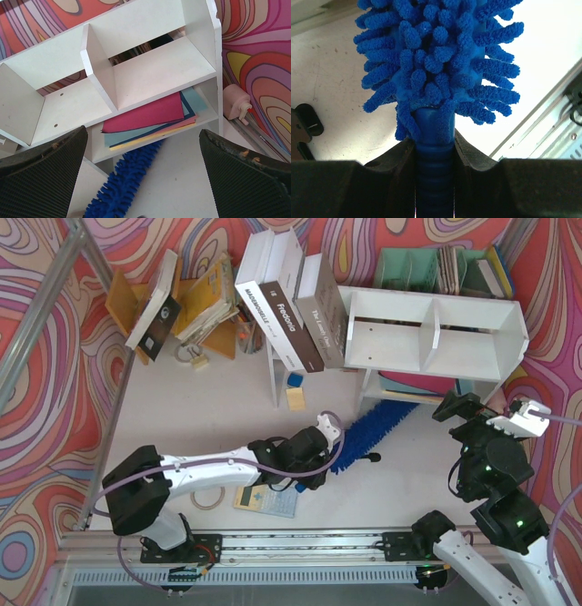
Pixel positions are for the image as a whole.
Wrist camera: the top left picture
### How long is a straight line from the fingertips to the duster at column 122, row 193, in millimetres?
298 mm.

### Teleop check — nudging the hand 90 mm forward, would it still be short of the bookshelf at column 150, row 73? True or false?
True.

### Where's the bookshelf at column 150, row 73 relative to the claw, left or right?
Right.

